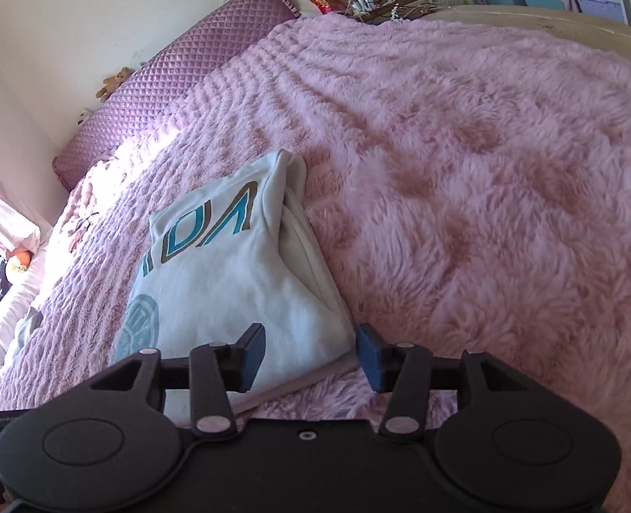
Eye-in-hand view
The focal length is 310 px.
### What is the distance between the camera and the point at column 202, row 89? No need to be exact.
Estimated at 60 inches.

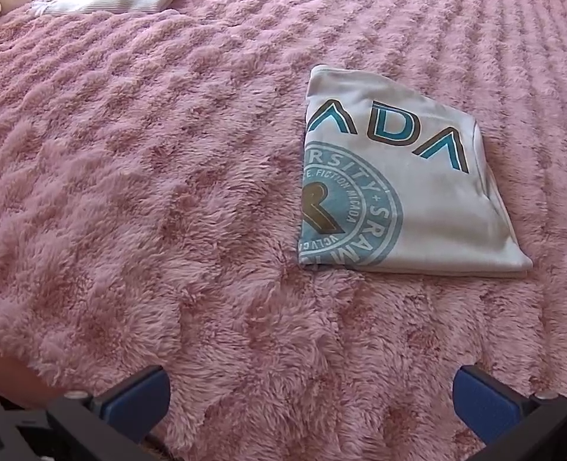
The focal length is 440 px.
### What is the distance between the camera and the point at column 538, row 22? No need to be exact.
Estimated at 45 inches.

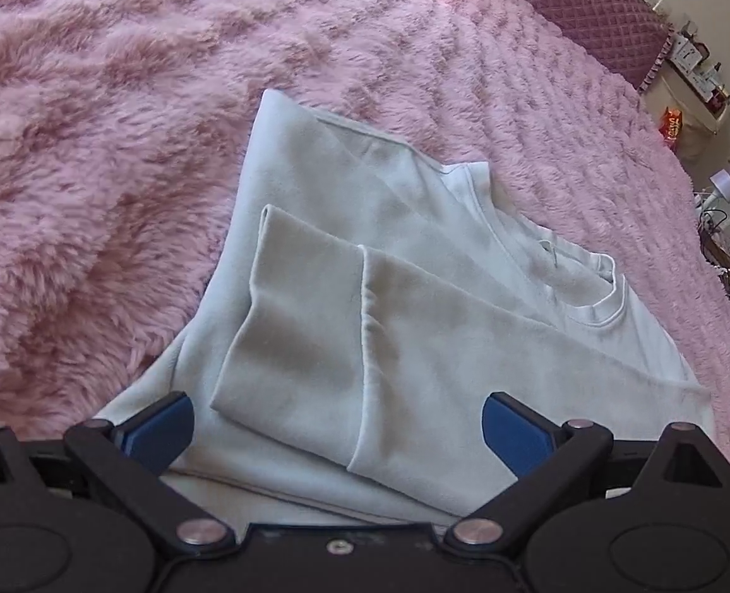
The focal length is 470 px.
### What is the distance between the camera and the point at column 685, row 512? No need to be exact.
Estimated at 2 inches.

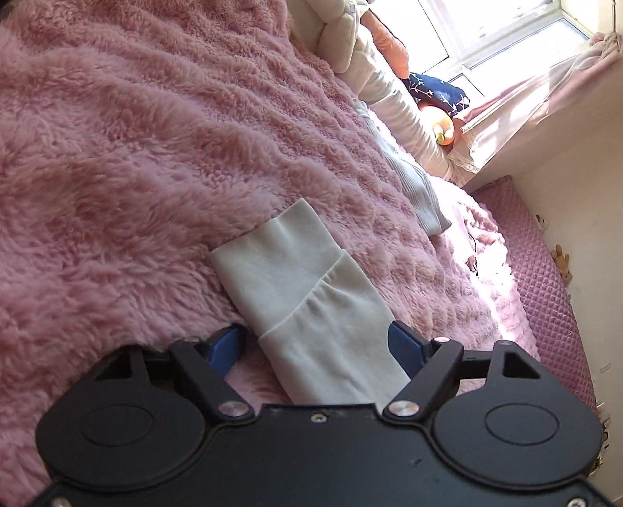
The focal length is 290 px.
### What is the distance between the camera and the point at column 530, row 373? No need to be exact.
Estimated at 3 inches.

